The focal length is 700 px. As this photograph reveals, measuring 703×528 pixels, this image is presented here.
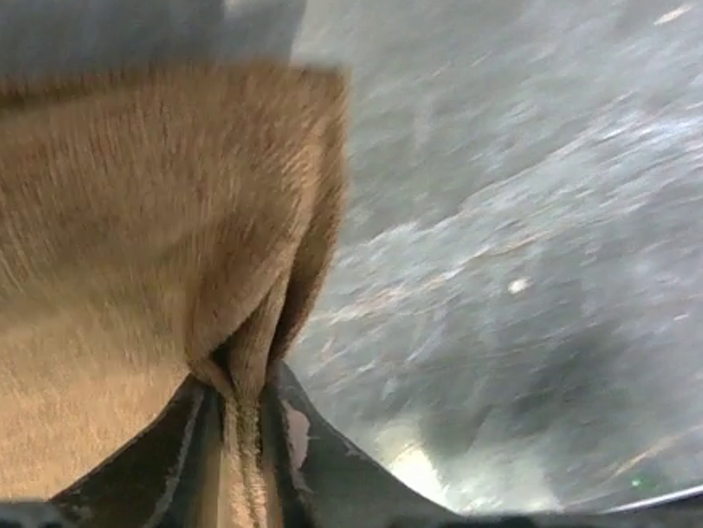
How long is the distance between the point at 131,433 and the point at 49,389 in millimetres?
30

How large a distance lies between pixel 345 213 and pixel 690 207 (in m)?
0.097

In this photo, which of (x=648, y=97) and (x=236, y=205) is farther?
(x=648, y=97)

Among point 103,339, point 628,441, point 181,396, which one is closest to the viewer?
point 181,396

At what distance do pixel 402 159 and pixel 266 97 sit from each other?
0.118 feet

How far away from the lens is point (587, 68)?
138 mm

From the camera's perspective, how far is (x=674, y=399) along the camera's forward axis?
11.81 inches

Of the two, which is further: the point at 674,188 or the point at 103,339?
the point at 674,188

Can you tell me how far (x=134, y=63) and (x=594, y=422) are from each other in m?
0.246

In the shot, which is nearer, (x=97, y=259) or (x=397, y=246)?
(x=97, y=259)

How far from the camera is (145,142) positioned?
0.108 meters

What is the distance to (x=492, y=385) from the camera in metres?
0.231

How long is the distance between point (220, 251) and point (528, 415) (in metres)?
0.171

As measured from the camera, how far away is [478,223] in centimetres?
16.3

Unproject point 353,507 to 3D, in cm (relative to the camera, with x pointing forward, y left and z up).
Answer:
(7.3, 0.0, -2.6)

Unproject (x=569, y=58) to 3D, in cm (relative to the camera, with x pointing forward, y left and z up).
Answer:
(13.5, -3.9, 3.7)

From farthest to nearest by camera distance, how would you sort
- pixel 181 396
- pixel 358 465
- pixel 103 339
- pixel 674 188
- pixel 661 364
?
1. pixel 661 364
2. pixel 674 188
3. pixel 103 339
4. pixel 181 396
5. pixel 358 465

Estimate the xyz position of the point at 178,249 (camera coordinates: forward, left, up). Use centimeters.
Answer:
(12.5, 3.2, 0.3)

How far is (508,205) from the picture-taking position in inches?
6.36

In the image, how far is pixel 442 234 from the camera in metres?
0.161

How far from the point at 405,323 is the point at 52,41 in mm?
116

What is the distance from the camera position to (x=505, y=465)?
0.295 metres

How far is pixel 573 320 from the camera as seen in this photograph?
0.706 feet
